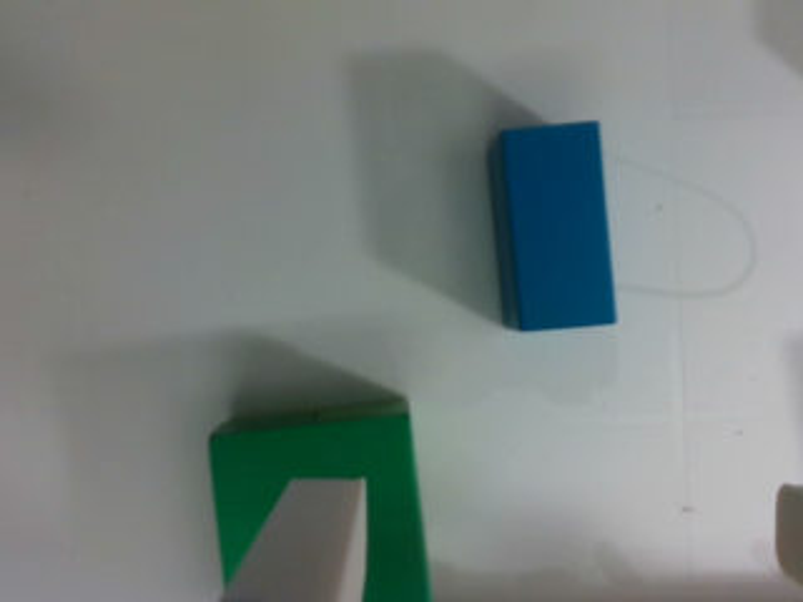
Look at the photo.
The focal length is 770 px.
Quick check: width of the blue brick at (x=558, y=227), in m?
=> 0.033 m
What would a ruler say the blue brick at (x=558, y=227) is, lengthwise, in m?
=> About 0.058 m, I think.
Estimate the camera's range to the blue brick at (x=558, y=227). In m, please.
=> That's 0.225 m.
